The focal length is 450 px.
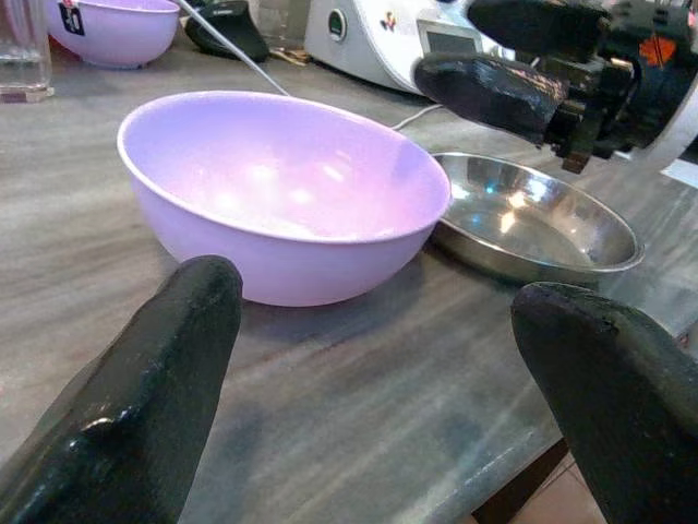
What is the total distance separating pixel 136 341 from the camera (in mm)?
65

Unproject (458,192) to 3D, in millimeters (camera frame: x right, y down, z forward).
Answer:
(82, -52, 336)

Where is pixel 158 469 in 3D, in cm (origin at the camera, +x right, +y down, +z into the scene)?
(-2.7, 2.9, 6.2)

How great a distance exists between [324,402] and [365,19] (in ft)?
1.670

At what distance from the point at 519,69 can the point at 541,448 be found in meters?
0.155

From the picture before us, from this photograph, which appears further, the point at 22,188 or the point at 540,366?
the point at 22,188

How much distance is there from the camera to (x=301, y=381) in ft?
0.587

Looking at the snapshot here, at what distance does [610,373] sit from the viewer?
0.232 ft

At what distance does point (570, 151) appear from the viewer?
200 millimetres

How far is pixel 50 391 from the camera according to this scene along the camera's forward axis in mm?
152

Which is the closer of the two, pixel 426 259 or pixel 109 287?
pixel 109 287

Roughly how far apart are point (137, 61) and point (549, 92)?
1.432 feet

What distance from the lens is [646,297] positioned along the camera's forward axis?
0.993 ft

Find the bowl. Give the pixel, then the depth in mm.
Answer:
(285,185), 264 mm

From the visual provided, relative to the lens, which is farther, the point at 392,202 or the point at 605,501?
the point at 392,202

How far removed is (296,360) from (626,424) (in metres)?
0.138

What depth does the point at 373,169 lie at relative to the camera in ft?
0.856

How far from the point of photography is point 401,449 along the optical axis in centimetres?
16.5
